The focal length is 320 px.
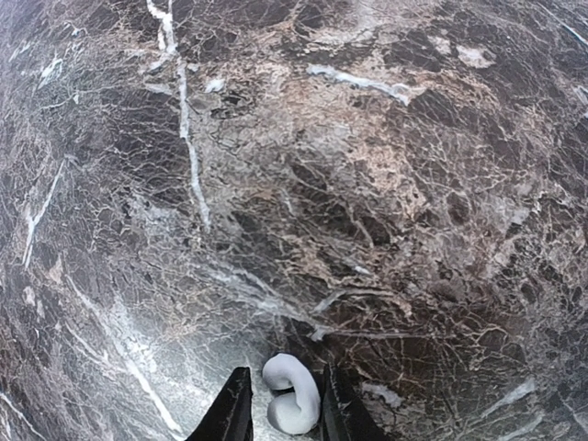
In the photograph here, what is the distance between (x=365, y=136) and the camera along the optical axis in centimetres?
10.6

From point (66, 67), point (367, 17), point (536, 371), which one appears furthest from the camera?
point (66, 67)

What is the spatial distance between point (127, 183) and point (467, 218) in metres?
0.138

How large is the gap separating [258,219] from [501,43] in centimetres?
12.5

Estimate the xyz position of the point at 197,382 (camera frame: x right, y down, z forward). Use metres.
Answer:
(-0.034, 0.062, 0.108)

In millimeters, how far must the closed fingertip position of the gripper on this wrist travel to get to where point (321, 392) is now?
14

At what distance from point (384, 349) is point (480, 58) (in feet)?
0.382

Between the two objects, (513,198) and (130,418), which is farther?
(130,418)

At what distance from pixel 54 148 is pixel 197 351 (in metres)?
0.146

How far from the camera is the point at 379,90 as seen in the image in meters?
0.106

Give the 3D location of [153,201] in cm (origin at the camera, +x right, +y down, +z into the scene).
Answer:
(-5.5, -0.8, 12.4)

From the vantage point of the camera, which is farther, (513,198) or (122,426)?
(122,426)

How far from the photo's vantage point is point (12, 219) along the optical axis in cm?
15.6

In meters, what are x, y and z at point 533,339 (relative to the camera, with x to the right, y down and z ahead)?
(0.086, 0.041, 0.081)

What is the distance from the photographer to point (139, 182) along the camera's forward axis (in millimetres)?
127

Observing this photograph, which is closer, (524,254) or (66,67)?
(524,254)

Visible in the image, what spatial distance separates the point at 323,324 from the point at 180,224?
0.066 meters

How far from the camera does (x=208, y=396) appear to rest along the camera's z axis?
0.106 metres

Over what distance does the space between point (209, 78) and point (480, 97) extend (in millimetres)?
112

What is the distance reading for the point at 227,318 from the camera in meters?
0.109

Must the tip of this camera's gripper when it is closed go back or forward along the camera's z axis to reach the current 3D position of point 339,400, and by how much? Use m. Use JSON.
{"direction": "back", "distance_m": 0.017}

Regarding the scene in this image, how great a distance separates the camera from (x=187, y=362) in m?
0.110

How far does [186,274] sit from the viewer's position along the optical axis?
0.379 feet

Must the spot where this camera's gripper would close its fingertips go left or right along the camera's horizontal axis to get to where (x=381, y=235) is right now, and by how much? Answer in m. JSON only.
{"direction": "right", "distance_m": 0.031}

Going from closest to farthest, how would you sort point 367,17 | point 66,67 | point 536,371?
point 536,371
point 367,17
point 66,67

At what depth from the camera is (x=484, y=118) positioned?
95mm

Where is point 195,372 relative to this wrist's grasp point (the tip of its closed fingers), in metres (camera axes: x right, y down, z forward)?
(-0.035, 0.007, 0.016)
